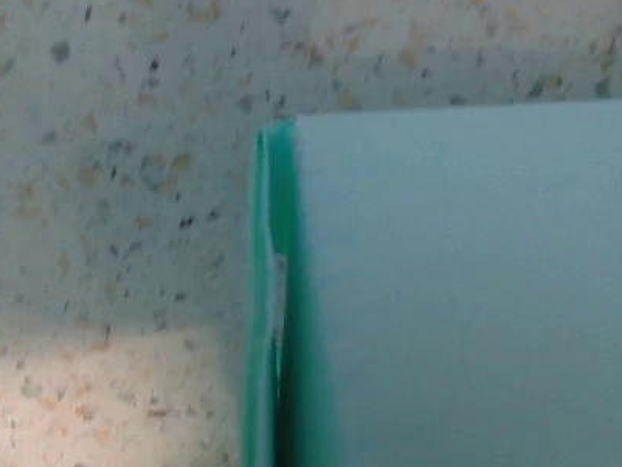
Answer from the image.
the depth at point (362,110)?
It's 103 millimetres away.
Is point (259,24) more than 40 millimetres from where the picture was taken? Write 1 for yes and 0 for no.
1
What's the camera's distance to point (157,185)?
102 millimetres, roughly.
Point (343,72) — depth?
It's roughly 101 millimetres from the lens.
Please verify whether the lens is less than 200 millimetres from point (211,421). Write 1 for yes and 0 for no.
1
